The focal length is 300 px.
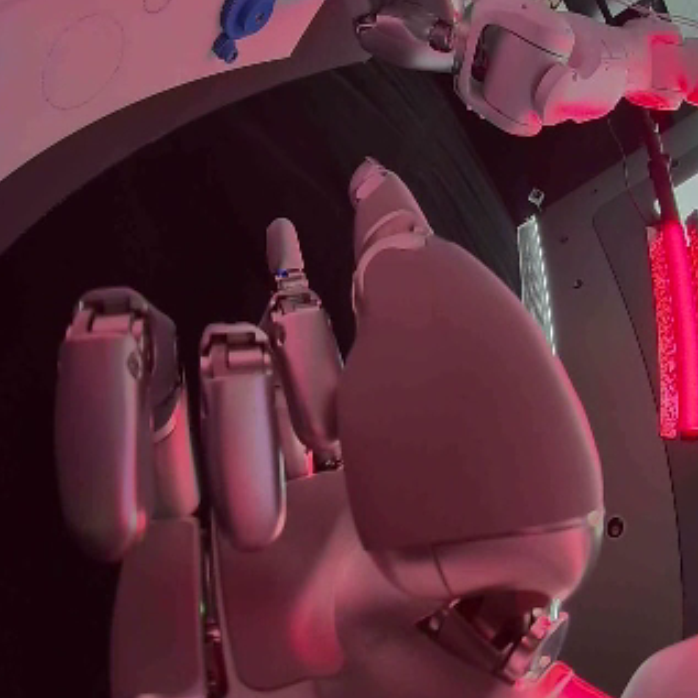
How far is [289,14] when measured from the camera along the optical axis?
253mm

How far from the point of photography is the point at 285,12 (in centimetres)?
24.3

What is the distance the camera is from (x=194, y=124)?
31.6 centimetres

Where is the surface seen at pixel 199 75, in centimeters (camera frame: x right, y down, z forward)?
(-16.2, -22.1, 23.1)

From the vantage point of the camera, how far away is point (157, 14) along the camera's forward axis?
0.425ft

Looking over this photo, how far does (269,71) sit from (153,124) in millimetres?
217

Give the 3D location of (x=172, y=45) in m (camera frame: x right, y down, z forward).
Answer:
(-0.153, -0.196, 0.168)

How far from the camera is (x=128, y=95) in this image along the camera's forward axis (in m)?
0.172

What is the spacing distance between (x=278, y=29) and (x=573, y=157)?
2766mm

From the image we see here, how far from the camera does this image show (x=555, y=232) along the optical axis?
199.2 centimetres

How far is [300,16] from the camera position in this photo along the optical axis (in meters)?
0.272

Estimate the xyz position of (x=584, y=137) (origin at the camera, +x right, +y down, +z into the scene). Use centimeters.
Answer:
(202.7, -137.8, 175.2)

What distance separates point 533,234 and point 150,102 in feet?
8.808

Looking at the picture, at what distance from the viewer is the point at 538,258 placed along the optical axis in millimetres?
2013

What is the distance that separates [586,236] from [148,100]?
2551 mm

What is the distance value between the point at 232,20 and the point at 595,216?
2616 mm

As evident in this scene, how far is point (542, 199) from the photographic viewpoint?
2.137m
